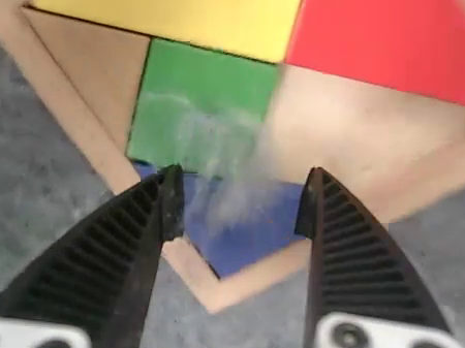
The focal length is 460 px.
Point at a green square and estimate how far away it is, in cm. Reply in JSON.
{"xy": [203, 99], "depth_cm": 12.9}
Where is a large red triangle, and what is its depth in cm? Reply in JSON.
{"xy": [384, 20], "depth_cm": 12.8}
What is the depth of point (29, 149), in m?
0.14
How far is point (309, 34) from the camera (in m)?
0.13
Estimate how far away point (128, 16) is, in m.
0.12
